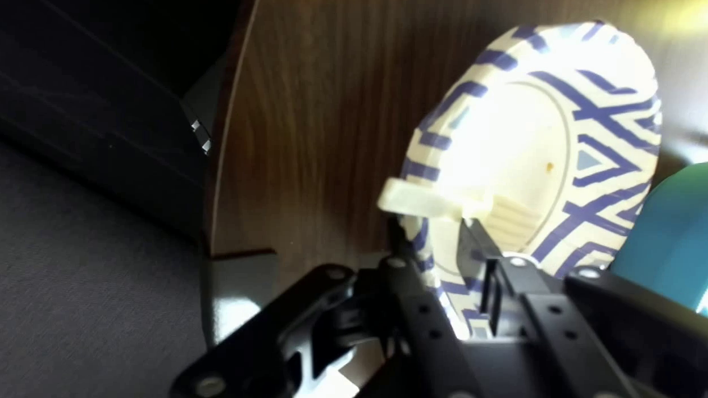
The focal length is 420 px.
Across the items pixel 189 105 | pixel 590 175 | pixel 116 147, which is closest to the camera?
pixel 590 175

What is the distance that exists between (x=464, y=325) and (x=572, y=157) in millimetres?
97

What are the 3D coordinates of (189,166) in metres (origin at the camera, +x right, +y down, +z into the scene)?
(-0.445, -0.088, 1.128)

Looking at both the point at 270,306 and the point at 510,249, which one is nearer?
the point at 270,306

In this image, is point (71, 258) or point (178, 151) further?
point (178, 151)

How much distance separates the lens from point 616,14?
0.205m

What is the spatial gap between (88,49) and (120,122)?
17.3 cm

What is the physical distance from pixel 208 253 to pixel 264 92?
2.51 inches

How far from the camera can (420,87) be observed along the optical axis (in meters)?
0.171

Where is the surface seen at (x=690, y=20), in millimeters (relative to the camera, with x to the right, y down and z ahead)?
(188, -100, 233)

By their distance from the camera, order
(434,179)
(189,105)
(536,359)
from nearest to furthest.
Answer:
(536,359) < (434,179) < (189,105)

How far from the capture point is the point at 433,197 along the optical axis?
13.9 centimetres

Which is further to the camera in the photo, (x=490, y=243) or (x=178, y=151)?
(x=178, y=151)

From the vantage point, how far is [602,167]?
0.196 metres

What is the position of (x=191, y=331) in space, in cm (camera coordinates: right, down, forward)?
(-34.3, 28.1, 87.8)

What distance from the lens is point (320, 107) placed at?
0.155 metres

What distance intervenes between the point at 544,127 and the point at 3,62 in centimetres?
110.9

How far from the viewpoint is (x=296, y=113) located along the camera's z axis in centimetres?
15.2

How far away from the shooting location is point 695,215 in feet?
0.777

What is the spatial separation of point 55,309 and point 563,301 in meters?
0.869

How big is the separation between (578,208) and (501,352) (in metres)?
0.142

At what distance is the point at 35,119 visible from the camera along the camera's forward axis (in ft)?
3.102

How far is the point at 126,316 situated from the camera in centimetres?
80.1
